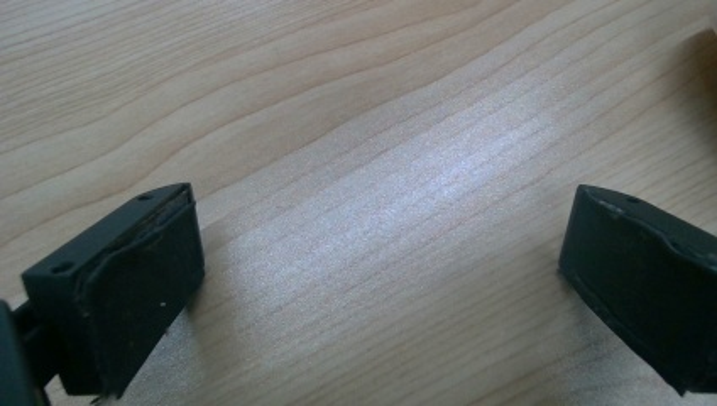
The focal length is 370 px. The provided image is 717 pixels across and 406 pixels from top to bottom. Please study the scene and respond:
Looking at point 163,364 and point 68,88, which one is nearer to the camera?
point 163,364

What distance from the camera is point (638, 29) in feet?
0.454

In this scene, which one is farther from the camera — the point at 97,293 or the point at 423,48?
the point at 423,48

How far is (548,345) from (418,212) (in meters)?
0.050

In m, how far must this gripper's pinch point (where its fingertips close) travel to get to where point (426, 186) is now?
0.013

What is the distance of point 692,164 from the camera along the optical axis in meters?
0.119

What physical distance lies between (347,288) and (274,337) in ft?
0.075

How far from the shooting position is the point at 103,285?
59 millimetres

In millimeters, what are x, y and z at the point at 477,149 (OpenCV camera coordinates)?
(38, -17, 118)

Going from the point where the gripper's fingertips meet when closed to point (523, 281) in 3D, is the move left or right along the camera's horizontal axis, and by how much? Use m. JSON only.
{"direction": "right", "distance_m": 0.037}

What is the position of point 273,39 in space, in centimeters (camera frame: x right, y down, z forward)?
(-3.1, -5.8, 13.0)

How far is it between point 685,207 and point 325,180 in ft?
0.368

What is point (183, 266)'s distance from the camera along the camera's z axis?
8.1cm

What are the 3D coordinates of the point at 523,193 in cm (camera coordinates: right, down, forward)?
(5.1, -0.3, 11.3)

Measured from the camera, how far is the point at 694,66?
0.133 meters

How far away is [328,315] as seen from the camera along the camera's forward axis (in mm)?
99

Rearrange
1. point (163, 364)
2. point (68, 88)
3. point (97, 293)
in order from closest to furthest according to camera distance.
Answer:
1. point (97, 293)
2. point (163, 364)
3. point (68, 88)

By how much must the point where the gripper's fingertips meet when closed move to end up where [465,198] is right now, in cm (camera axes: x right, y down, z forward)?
(2.3, -0.3, 0.0)

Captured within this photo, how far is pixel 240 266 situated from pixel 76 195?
0.055 metres

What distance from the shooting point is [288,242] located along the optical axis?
0.345 ft

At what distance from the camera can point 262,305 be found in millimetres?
99

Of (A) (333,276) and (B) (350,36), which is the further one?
(B) (350,36)

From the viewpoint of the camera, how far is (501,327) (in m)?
0.099

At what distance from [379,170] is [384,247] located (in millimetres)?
25

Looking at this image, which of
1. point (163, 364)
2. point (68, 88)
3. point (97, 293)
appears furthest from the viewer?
point (68, 88)

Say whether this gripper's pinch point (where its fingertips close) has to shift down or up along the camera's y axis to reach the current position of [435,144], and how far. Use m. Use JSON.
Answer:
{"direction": "up", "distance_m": 0.021}
